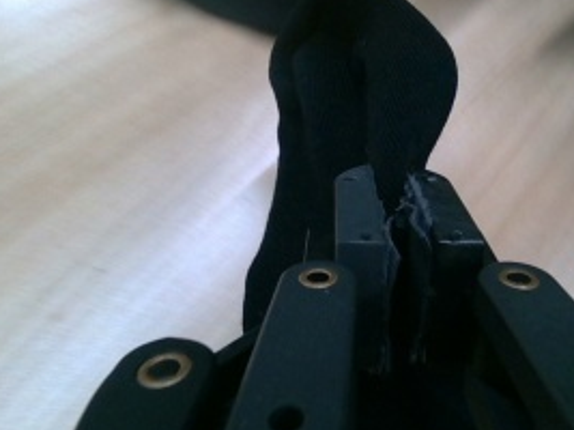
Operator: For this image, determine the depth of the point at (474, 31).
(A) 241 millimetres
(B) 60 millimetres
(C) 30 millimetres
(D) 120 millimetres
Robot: A
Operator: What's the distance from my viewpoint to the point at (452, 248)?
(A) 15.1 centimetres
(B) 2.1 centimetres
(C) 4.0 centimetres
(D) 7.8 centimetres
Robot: D
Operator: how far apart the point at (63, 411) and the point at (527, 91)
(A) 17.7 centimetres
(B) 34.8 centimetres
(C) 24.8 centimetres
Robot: C
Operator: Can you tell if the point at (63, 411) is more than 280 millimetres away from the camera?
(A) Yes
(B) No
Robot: B
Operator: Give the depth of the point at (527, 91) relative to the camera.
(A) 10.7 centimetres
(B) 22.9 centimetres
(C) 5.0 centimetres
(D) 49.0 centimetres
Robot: B
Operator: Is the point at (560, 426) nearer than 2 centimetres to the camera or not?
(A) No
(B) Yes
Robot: A
